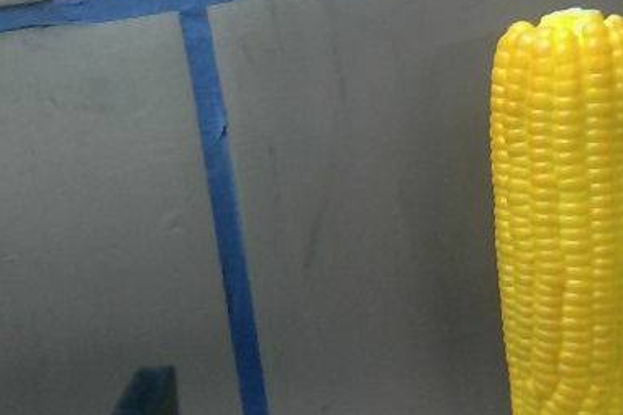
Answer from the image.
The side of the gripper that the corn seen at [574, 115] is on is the right.
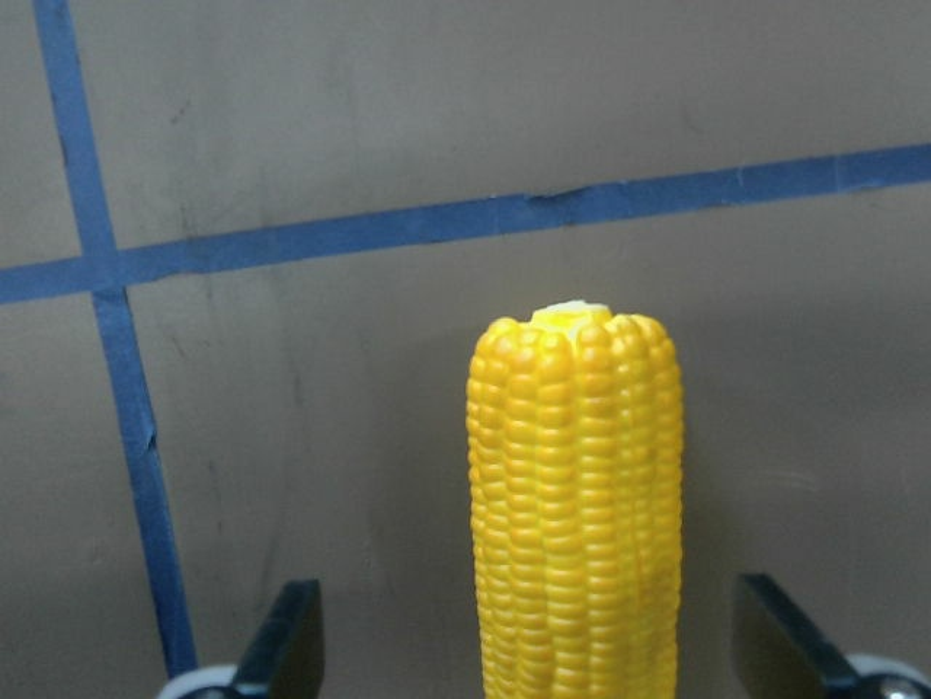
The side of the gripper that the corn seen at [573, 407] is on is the right.
